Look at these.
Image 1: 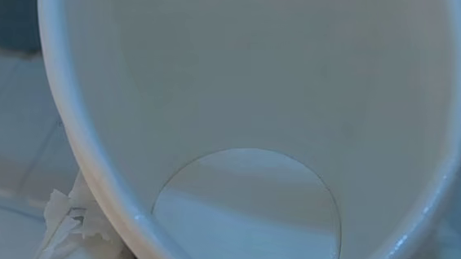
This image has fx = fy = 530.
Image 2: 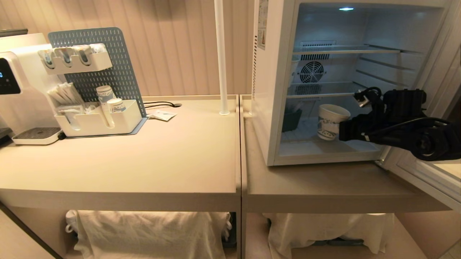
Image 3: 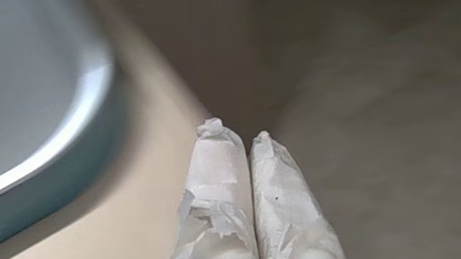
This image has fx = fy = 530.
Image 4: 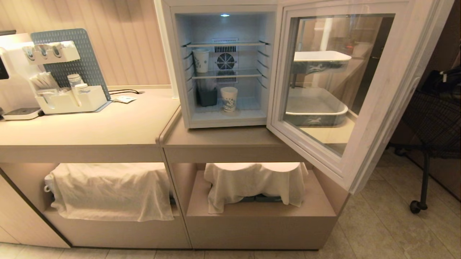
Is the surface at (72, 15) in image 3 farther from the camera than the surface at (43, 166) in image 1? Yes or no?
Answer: yes
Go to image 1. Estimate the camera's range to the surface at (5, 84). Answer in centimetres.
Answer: approximately 21.9 centimetres
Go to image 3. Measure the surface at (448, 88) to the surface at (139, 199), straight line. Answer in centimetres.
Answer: approximately 137.4 centimetres
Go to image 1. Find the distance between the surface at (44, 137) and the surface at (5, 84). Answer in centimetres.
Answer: approximately 3.5 centimetres
